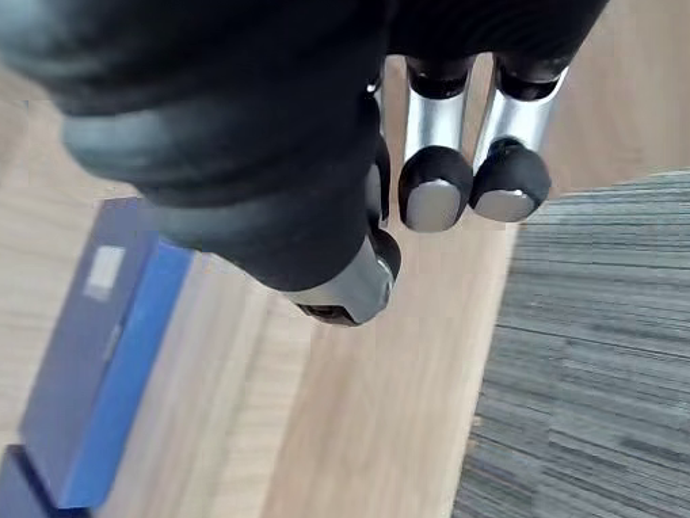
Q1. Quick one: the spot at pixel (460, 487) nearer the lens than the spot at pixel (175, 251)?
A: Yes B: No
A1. B

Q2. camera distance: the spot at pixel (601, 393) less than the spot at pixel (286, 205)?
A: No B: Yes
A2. A

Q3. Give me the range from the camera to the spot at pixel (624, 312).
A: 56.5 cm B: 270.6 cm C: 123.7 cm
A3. A

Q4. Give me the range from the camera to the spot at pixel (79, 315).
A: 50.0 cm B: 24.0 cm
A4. A

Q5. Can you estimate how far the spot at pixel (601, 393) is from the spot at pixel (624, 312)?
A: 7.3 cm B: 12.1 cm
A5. B

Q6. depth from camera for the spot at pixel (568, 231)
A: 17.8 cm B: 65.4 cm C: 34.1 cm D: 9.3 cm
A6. B

